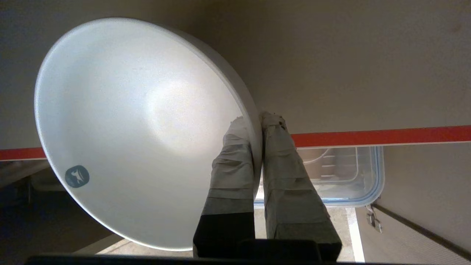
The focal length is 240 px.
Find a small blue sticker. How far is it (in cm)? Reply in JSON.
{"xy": [77, 176], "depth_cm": 13.8}
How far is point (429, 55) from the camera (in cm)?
16.0
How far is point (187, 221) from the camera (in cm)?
14.1
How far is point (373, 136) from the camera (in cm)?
16.1
